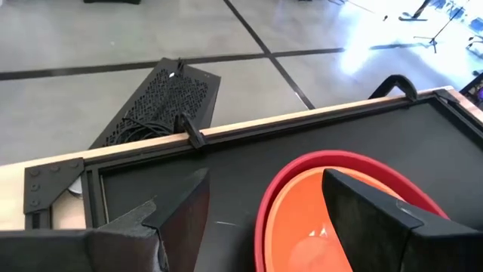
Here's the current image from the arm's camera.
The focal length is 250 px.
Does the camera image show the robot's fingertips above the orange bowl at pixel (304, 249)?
Yes.

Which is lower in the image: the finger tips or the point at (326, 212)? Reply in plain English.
In the image, the point at (326, 212) appears lower than the finger tips.

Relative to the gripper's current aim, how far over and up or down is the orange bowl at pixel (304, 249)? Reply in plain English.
Needs 66 millimeters to the right and 183 millimeters down to point at the orange bowl at pixel (304, 249).

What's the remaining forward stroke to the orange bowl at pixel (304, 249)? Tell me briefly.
Roughly 146 millimeters ahead of the tips.

